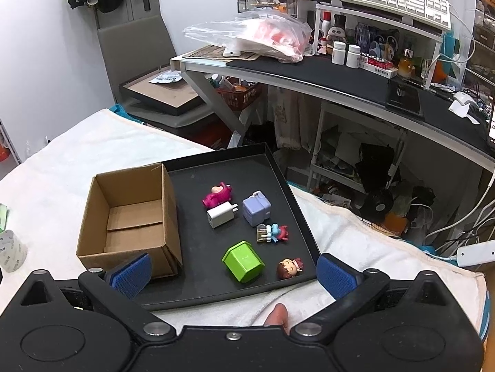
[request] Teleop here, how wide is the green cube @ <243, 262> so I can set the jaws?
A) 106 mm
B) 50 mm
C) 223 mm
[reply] B) 50 mm
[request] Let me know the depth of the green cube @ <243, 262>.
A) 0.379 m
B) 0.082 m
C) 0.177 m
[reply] A) 0.379 m
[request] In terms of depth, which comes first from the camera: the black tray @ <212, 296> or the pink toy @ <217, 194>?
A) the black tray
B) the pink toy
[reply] A) the black tray
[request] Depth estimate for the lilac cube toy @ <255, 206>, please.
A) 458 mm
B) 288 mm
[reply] A) 458 mm
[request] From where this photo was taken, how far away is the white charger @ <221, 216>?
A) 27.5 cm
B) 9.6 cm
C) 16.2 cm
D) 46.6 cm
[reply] D) 46.6 cm
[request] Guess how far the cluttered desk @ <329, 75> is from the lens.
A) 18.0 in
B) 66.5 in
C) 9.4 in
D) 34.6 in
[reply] A) 18.0 in
